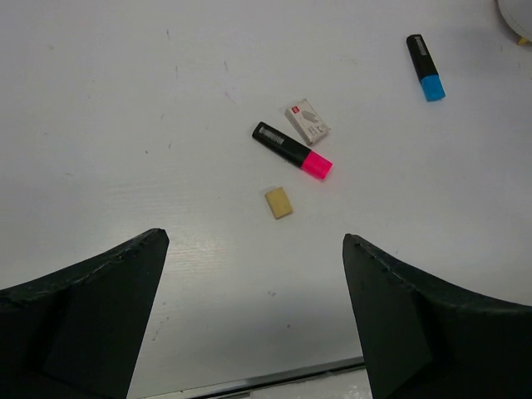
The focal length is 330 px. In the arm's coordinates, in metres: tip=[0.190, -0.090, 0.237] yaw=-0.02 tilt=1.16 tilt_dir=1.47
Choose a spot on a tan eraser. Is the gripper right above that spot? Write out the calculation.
Tan eraser: at (278, 199)
Going straight down, the gripper lands at: (226, 270)
Offset right in the image ≈ 0.056 m
Offset up in the image ≈ 0.081 m
Image right, in the arm's axes = (cos(yaw), sin(yaw)) = (cos(-0.02), sin(-0.02)) = (1.000, -0.020)
Image up, in the arm's axes = (-sin(yaw), cos(yaw)) = (0.020, 1.000)
Move = offset right · image right + offset up · image up = 0.056 · (1.000, -0.020) + 0.081 · (0.020, 1.000) = (0.058, 0.080) m
New position = tip + move = (0.190, -0.090) + (0.058, 0.080) = (0.248, -0.010) m
Length of the move = √(0.058² + 0.080²) = 0.099 m
Lined up (within 0.02 m)? 0.099 ≥ 0.02, so no
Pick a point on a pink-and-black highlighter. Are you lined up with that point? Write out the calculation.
Pink-and-black highlighter: at (298, 154)
Going straight down, the gripper lands at: (226, 270)
Offset right in the image ≈ 0.079 m
Offset up in the image ≈ 0.139 m
Image right, in the arm's axes = (cos(yaw), sin(yaw)) = (cos(-0.02), sin(-0.02)) = (1.000, -0.020)
Image up, in the arm's axes = (-sin(yaw), cos(yaw)) = (0.020, 1.000)
Move = offset right · image right + offset up · image up = 0.079 · (1.000, -0.020) + 0.139 · (0.020, 1.000) = (0.082, 0.137) m
New position = tip + move = (0.190, -0.090) + (0.082, 0.137) = (0.272, 0.047) m
Length of the move = √(0.082² + 0.137²) = 0.160 m
Lined up (within 0.02 m)? 0.160 ≥ 0.02, so no
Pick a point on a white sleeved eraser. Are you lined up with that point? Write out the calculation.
White sleeved eraser: at (302, 115)
Going straight down, the gripper lands at: (226, 270)
Offset right in the image ≈ 0.085 m
Offset up in the image ≈ 0.191 m
Image right, in the arm's axes = (cos(yaw), sin(yaw)) = (cos(-0.02), sin(-0.02)) = (1.000, -0.020)
Image up, in the arm's axes = (-sin(yaw), cos(yaw)) = (0.020, 1.000)
Move = offset right · image right + offset up · image up = 0.085 · (1.000, -0.020) + 0.191 · (0.020, 1.000) = (0.089, 0.189) m
New position = tip + move = (0.190, -0.090) + (0.089, 0.189) = (0.279, 0.099) m
Length of the move = √(0.089² + 0.189²) = 0.209 m
Lined up (within 0.02 m)? 0.209 ≥ 0.02, so no
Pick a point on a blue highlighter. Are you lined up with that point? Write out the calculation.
Blue highlighter: at (424, 64)
Going straight down, the gripper lands at: (226, 270)
Offset right in the image ≈ 0.267 m
Offset up in the image ≈ 0.290 m
Image right, in the arm's axes = (cos(yaw), sin(yaw)) = (cos(-0.02), sin(-0.02)) = (1.000, -0.020)
Image up, in the arm's axes = (-sin(yaw), cos(yaw)) = (0.020, 1.000)
Move = offset right · image right + offset up · image up = 0.267 · (1.000, -0.020) + 0.290 · (0.020, 1.000) = (0.273, 0.285) m
New position = tip + move = (0.190, -0.090) + (0.273, 0.285) = (0.463, 0.195) m
Length of the move = √(0.273² + 0.285²) = 0.395 m
Lined up (within 0.02 m)? 0.395 ≥ 0.02, so no
